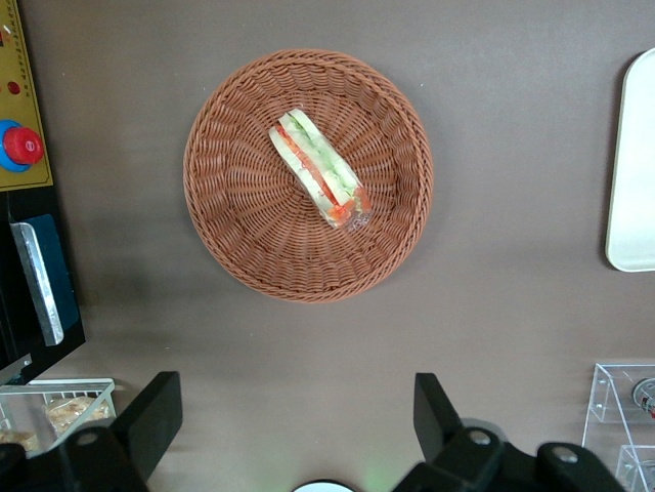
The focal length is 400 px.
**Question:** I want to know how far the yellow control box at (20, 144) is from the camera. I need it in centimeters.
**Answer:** Approx. 45 cm.

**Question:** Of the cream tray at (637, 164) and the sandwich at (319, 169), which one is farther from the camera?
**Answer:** The cream tray.

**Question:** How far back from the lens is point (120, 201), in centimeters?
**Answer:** Approx. 54 cm.

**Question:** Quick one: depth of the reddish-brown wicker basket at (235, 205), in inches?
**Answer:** Approx. 20 in.

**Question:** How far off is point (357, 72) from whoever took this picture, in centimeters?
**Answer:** Approx. 42 cm.

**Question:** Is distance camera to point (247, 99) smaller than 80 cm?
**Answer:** Yes.

